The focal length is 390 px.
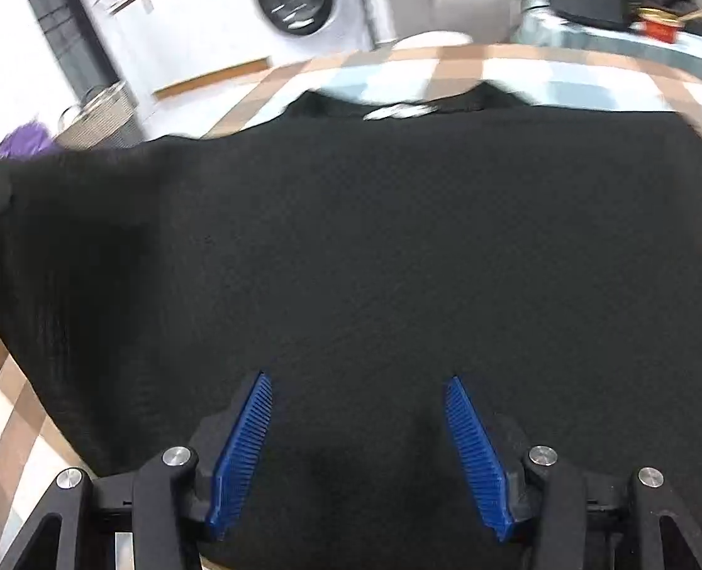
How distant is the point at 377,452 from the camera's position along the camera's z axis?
0.15m

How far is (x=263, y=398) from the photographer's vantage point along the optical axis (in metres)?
0.11

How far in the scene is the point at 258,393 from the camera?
0.356ft

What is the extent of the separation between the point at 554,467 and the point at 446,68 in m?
0.47

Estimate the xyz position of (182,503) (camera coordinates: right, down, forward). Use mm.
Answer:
(-35, 44, 64)

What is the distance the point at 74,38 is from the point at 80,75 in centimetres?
33.8

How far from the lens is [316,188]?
23.8 cm

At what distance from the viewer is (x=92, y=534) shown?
5.5 centimetres

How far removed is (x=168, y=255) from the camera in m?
0.22

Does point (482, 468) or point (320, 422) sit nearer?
point (482, 468)

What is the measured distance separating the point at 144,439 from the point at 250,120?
405 mm

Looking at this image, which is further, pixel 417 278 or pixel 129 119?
pixel 129 119

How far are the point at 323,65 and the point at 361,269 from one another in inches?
18.26

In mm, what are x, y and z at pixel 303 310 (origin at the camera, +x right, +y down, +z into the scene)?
(-24, 13, 195)

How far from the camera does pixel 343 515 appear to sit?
0.461ft

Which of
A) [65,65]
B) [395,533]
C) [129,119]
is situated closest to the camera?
[395,533]

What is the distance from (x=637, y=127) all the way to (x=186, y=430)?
38.0cm

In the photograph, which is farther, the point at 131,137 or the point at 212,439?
the point at 131,137

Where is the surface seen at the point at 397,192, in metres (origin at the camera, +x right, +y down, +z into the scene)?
(0.028, -0.055, 0.225)

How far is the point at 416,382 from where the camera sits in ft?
0.54

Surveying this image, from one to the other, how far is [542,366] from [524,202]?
10.0cm

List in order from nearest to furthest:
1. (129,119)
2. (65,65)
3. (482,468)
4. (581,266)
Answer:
1. (482,468)
2. (581,266)
3. (129,119)
4. (65,65)

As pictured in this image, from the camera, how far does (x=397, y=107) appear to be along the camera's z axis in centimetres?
34.8
